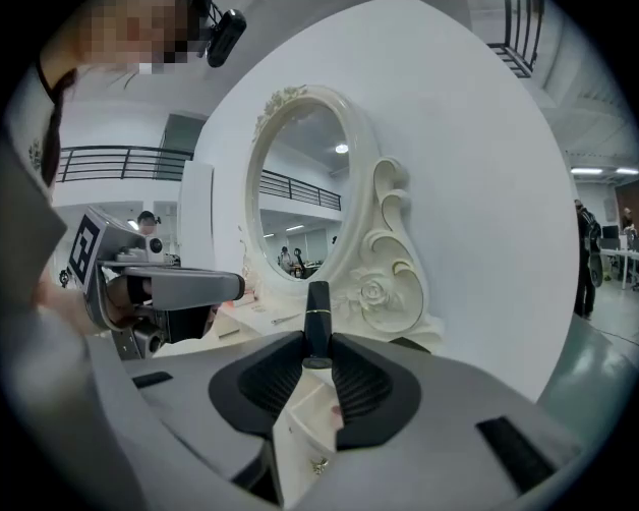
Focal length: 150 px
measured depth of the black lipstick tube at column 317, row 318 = 114 mm
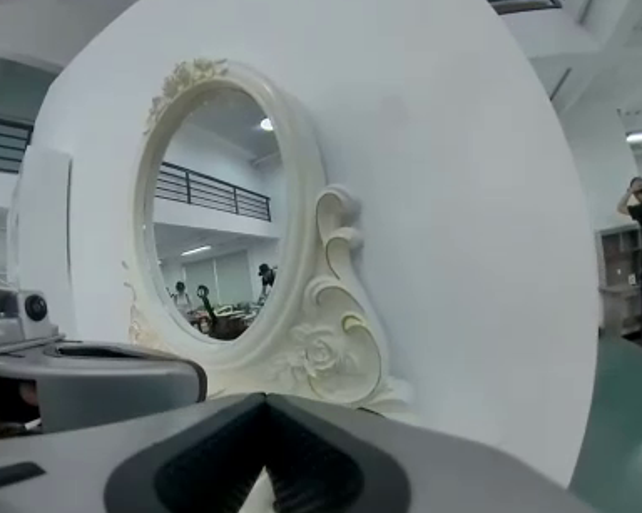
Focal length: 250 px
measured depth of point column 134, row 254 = 513 mm
